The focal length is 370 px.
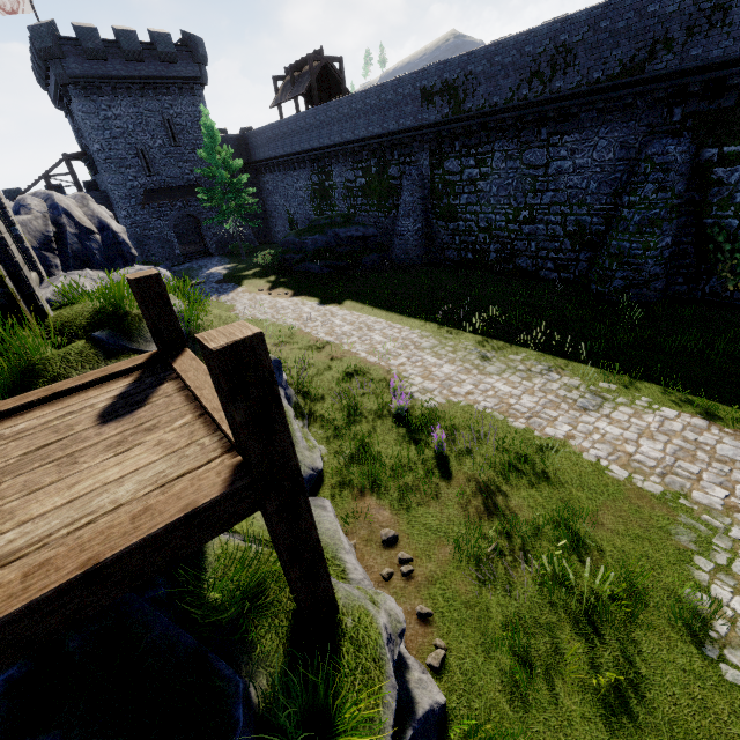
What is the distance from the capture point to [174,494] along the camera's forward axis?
8.57 ft

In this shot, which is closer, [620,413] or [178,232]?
[620,413]

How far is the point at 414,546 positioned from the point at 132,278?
5.86 m

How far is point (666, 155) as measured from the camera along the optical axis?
44.0 feet

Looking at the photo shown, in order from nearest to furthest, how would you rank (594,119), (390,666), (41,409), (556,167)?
(390,666), (41,409), (594,119), (556,167)

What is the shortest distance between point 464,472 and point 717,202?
1452 cm

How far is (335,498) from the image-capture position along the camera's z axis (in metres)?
7.56

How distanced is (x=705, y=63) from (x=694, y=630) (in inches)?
649

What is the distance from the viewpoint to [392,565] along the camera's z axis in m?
6.18

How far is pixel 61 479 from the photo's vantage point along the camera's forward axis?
9.93 ft

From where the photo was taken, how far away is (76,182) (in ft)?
106

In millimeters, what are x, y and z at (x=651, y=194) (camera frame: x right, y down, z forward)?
(10505, -6536, 13805)

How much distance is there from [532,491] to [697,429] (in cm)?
431

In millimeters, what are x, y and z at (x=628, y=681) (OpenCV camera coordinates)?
(3170, 3823, 4539)

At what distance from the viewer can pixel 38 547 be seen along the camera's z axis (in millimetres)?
2445

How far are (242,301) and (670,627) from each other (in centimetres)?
2129

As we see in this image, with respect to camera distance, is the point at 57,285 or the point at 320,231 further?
the point at 320,231

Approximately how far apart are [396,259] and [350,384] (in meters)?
15.9

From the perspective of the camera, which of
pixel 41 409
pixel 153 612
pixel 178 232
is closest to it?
pixel 153 612

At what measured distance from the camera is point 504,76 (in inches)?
661

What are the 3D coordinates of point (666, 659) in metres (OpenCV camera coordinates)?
(3.75, 3.67, 4.68)

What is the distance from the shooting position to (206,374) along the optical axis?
4211mm

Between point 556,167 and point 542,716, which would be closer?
point 542,716
